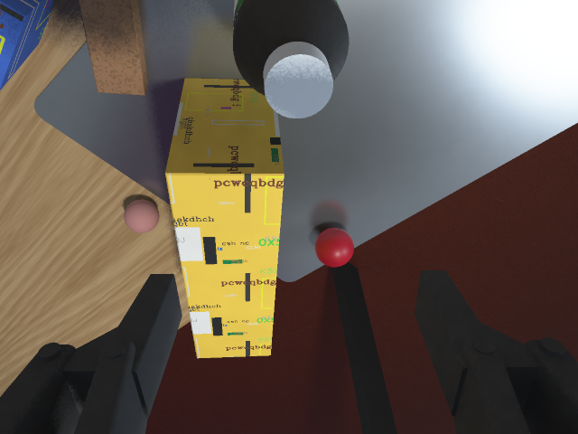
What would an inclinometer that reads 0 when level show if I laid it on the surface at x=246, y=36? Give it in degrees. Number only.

59

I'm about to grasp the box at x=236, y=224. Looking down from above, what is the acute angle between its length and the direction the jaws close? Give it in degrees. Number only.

85

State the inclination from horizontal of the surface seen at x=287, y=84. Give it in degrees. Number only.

0

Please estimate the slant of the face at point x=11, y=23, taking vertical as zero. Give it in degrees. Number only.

90

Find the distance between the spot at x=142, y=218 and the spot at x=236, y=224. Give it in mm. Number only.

148

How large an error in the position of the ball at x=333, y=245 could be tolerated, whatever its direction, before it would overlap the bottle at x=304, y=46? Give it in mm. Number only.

193

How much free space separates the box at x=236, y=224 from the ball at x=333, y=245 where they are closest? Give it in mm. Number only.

48

